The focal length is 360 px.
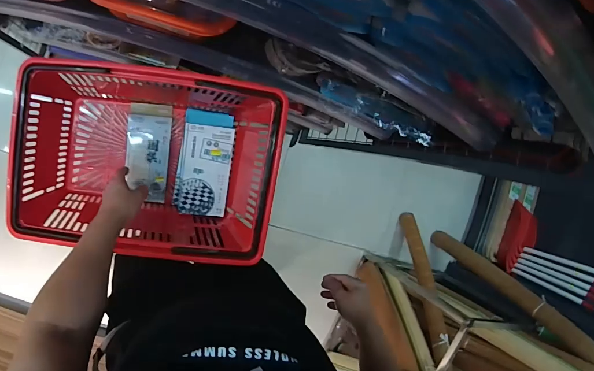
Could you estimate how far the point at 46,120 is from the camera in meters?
0.54

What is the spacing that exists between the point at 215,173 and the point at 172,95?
0.20m

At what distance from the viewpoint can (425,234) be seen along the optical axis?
5.634 feet

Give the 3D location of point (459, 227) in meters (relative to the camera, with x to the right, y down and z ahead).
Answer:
(0.902, 0.212, 1.787)

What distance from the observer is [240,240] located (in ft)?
2.21

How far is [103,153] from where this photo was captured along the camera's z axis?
0.72 metres

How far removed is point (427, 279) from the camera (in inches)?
53.58

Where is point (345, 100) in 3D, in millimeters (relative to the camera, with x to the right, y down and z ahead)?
(88, -144, 599)

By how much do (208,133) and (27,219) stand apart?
41.1 centimetres

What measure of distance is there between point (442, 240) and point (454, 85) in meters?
1.35

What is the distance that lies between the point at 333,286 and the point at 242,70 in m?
0.46

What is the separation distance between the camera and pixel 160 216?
2.384 feet

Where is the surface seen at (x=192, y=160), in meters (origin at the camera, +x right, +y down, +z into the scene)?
(-0.221, -0.054, 0.731)

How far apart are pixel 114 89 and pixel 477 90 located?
2.281 feet

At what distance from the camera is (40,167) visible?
535 mm

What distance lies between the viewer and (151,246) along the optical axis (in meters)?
0.59

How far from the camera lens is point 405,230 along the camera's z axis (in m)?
1.59
